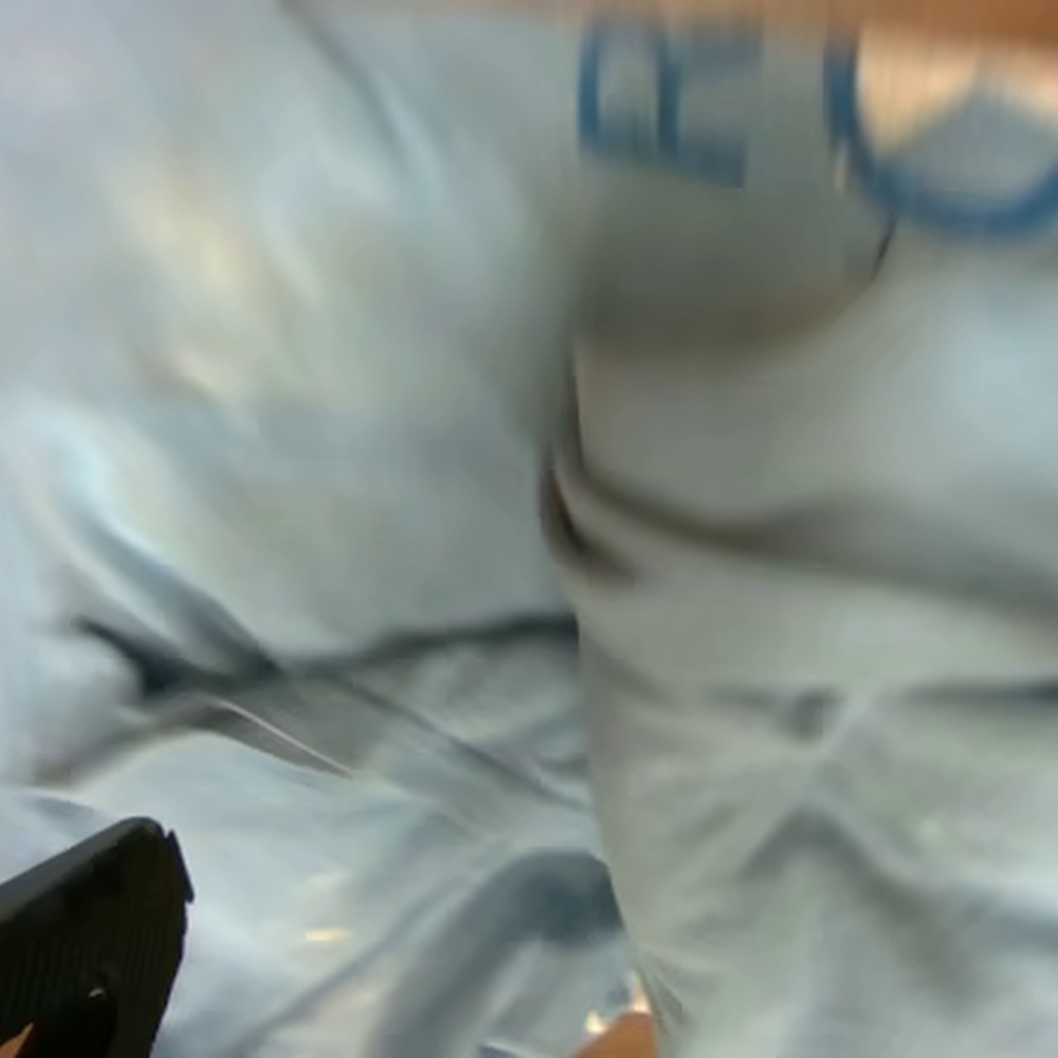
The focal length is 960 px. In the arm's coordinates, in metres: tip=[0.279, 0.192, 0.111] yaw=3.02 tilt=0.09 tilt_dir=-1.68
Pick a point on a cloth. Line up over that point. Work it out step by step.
Cloth: at (207, 251)
Going straight down, the gripper lands at: (629, 573)
Offset right in the picture ≈ -0.080 m
Offset up in the picture ≈ 0.053 m
Picture right, in the arm's axes = (cos(yaw), sin(yaw)) = (cos(3.02), sin(3.02)) = (-0.993, 0.121)
Picture up, in the arm's axes = (-sin(yaw), cos(yaw)) = (-0.121, -0.993)
Move = offset right × picture right + offset up × picture up = -0.080 × (-0.993, 0.121) + 0.053 × (-0.121, -0.993) = (0.073, -0.062) m
Target = tip + move = (0.279, 0.192) + (0.073, -0.062) = (0.352, 0.130) m
Distance to move = √(0.073² + (-0.062)²) = 0.096 m
Lined up already (within 0.02 m)? 0.096 ≥ 0.02, so no
